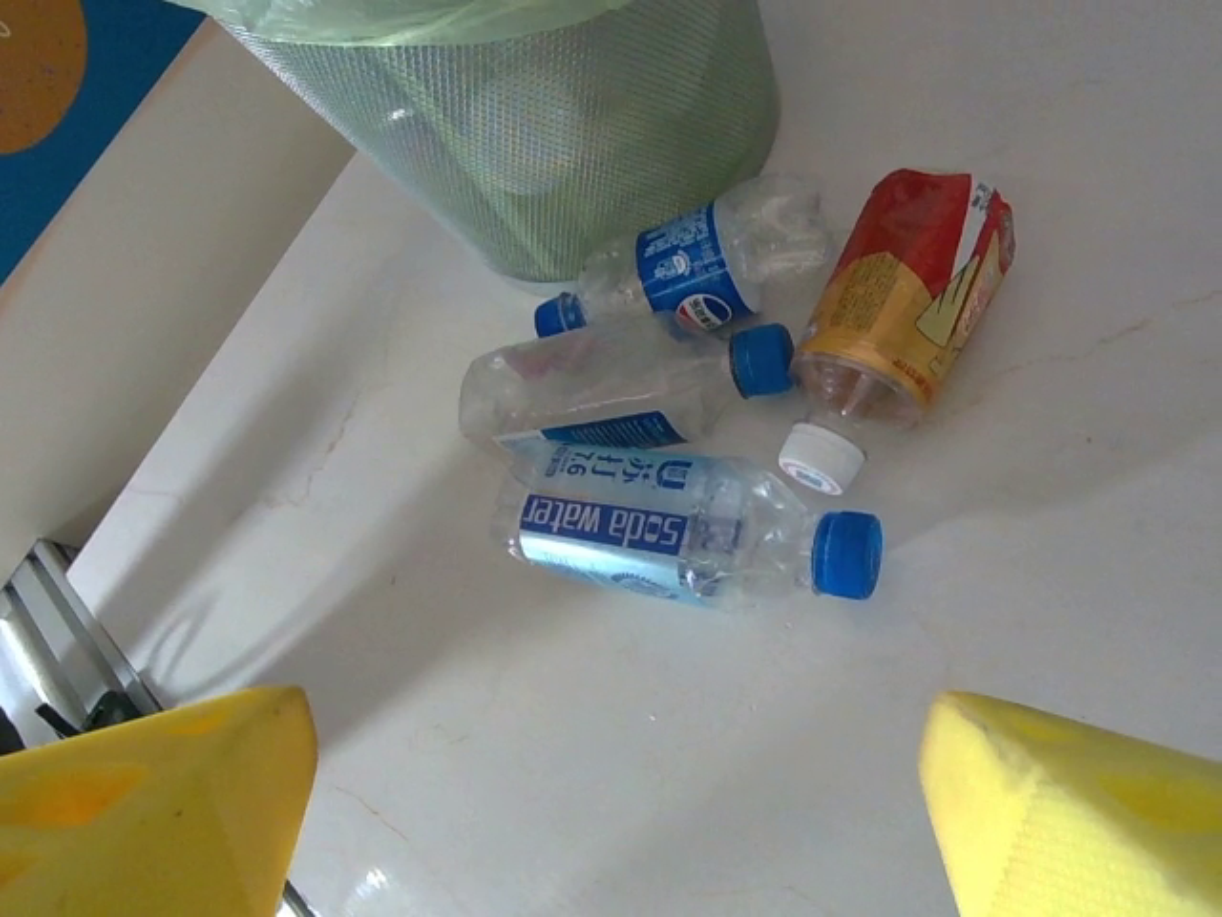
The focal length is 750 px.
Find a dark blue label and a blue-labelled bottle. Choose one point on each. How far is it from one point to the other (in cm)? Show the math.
Dark blue label: at (680, 262), depth: about 34.6 cm
Blue-labelled bottle: at (694, 530), depth: about 28.5 cm
Offset in the image plane: about 11.7 cm
Depth offset = 34.6 - 28.5 = 6.1 cm
Straight-line distance = sqrt(offset in the image plane^2 + depth offset^2) = sqrt(11.7^2 + 6.1^2) = 13.2 cm
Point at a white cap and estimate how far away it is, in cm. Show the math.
Position in the image: (821, 459)
Edge pixels: (786, 441), (854, 475)
Span in the image = sqrt((854 - 786)^2 + (475 - 441)^2) = 76 px
Real span: about 2.9 cm
Depth = focal length * real span / span in the image = 750 * 2.9 / 76 = 28.6 cm
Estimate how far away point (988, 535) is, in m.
0.288
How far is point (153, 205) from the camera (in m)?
0.597
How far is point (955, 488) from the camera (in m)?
0.301
